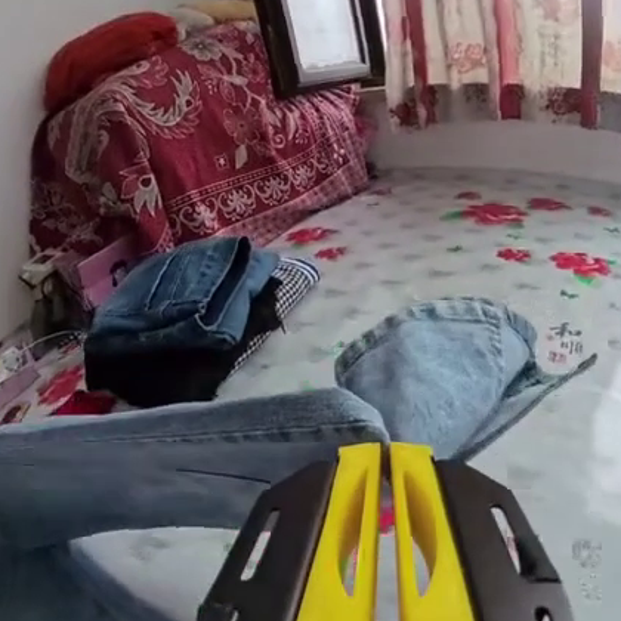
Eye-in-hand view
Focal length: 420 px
Range to pixel (111, 275)? Answer: It's roughly 120 centimetres from the lens.
Pixel (398, 111) from pixel (299, 147), distance? Answer: Roughly 45 centimetres.
How much farther off is pixel (398, 111) than pixel (577, 111)? Answer: Just about 37 centimetres.
Tell me the distance between pixel (487, 120) and pixel (111, 275). Answer: Looks like 143 centimetres.
